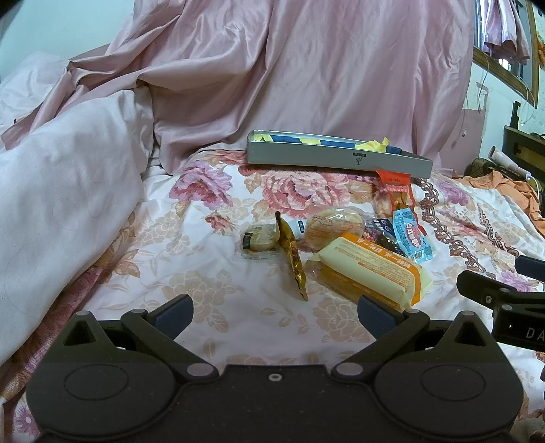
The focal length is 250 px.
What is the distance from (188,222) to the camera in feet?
1.143

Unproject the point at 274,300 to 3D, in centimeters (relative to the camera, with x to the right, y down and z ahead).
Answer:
(-0.1, 6.7, 25.4)

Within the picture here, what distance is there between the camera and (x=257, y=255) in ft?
1.034

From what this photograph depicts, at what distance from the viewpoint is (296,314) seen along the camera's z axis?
0.800 ft

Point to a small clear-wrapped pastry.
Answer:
(259, 240)

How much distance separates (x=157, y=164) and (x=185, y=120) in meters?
0.109

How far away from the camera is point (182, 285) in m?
0.249

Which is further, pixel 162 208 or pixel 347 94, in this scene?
pixel 347 94

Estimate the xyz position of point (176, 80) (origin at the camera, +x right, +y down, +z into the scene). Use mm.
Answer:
(-174, -273, 367)

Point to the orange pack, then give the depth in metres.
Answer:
(371, 269), 0.240 metres

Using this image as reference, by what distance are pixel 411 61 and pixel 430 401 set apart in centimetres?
93.0

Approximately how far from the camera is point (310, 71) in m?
0.588

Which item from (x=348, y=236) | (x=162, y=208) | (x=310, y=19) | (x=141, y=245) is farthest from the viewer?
(x=310, y=19)

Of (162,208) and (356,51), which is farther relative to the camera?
(356,51)

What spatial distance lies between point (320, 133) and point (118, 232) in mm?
565

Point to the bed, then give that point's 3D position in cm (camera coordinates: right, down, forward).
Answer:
(211, 306), at (-6.1, 6.9, 23.4)

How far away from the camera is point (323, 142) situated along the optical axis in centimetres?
61.3

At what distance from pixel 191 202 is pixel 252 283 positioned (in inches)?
6.84

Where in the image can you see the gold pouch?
(293,262)

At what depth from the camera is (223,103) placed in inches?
19.49

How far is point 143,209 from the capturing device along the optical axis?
0.346 m
